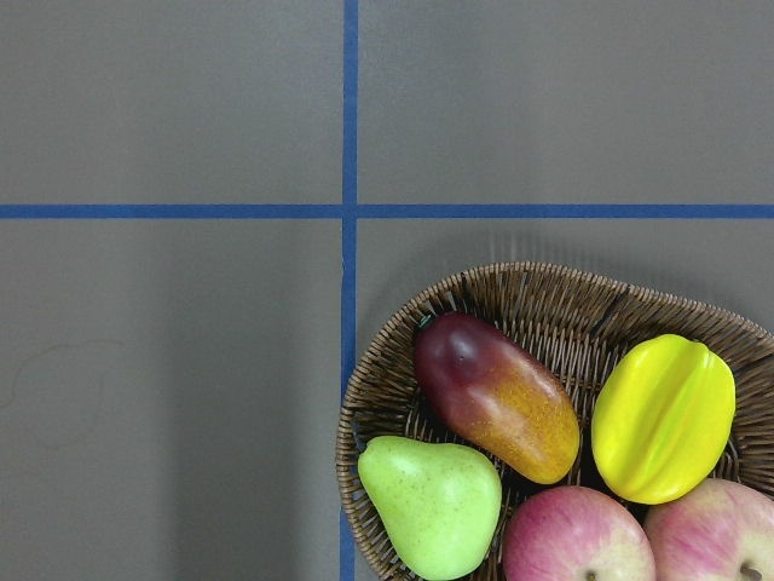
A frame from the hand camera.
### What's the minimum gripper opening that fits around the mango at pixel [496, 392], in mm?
About 63 mm.

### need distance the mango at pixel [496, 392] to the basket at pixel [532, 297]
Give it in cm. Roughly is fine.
About 7 cm.

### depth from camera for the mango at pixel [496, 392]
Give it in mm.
About 322 mm.

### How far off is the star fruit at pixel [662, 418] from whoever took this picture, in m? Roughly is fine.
About 0.32 m.

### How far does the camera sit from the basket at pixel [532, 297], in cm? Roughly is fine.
About 36 cm.

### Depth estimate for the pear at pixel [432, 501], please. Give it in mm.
About 311 mm.

